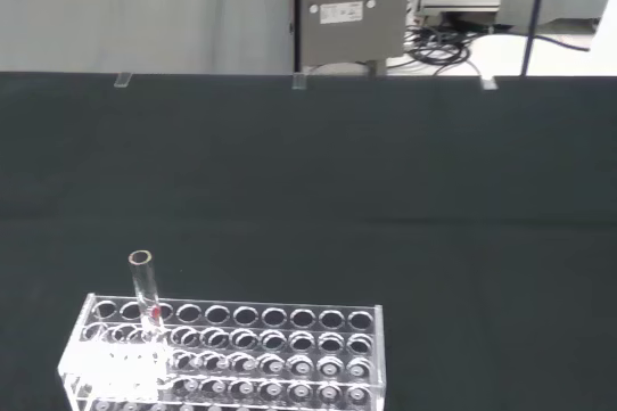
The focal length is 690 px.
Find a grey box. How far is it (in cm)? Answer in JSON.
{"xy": [353, 7], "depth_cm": 215.8}
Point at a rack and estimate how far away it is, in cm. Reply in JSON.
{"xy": [227, 367], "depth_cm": 58.8}
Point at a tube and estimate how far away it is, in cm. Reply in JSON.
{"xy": [146, 287], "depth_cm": 53.5}
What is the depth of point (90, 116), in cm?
95.1
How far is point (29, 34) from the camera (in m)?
1.309
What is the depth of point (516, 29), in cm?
292.5
